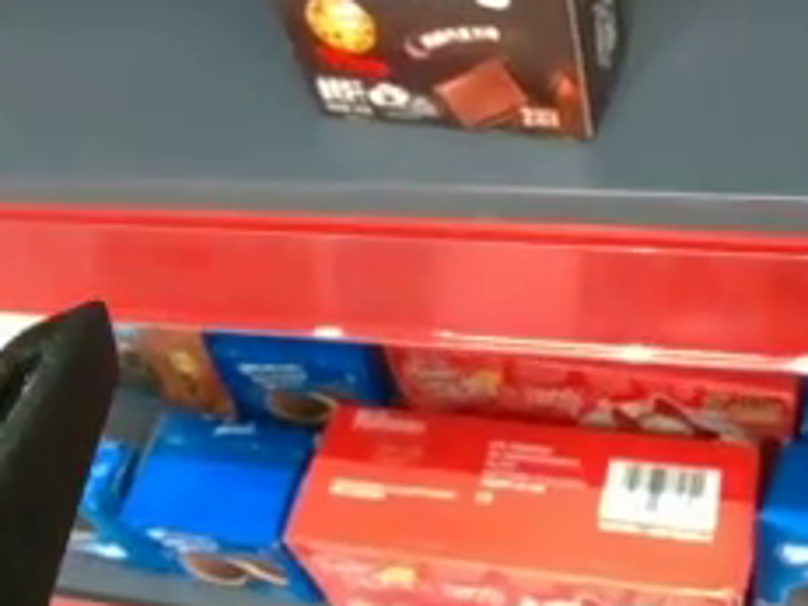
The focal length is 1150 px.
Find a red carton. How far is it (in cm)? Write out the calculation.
Pixel: (512, 544)
Edge pixels: (292, 526), (748, 572)
Size in the image = √((748 - 292)² + (572 - 526)²) = 458 px
Actual size ≈ 23.8 cm
Depth = focal length × actual size / size in the image = 1150 × 23.8 / 458 = 59.8 cm
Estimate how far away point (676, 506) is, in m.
0.574
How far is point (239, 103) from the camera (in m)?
0.373
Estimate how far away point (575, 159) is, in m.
0.331
